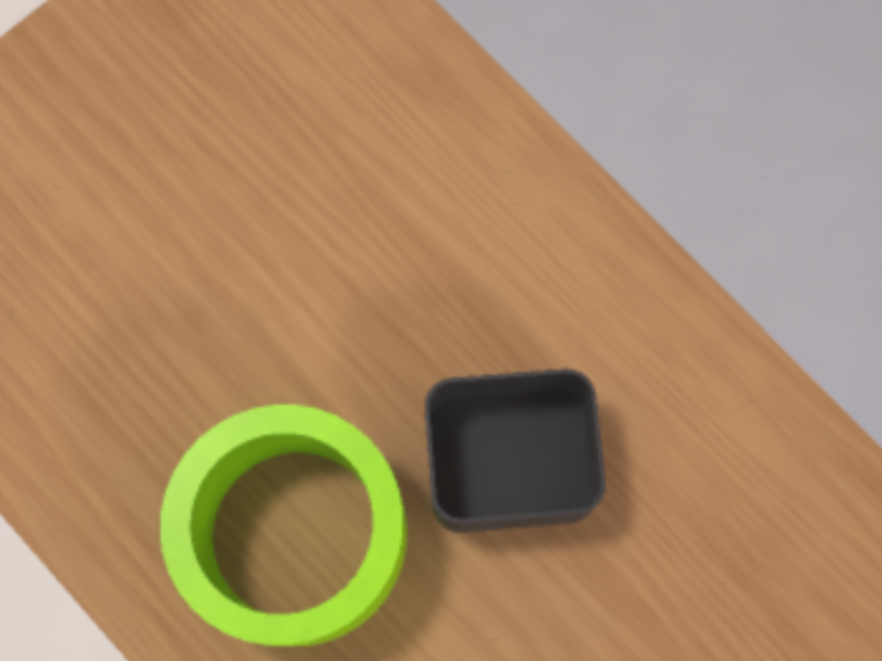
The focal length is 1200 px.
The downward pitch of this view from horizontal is 74°.
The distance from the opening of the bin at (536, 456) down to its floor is 35 mm.
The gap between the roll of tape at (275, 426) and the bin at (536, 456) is 13 mm.
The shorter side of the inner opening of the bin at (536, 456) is 60 mm.
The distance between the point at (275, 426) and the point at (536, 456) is 123 mm.
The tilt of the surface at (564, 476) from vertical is 90°.
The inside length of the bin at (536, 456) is 71 mm.
